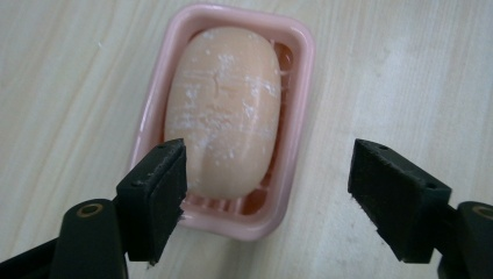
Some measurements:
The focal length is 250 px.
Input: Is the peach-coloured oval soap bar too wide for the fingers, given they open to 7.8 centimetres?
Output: No.
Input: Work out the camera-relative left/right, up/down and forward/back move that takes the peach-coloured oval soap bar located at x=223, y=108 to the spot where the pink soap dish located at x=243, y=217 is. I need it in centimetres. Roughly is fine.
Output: 1 right, then 6 down, then 1 forward
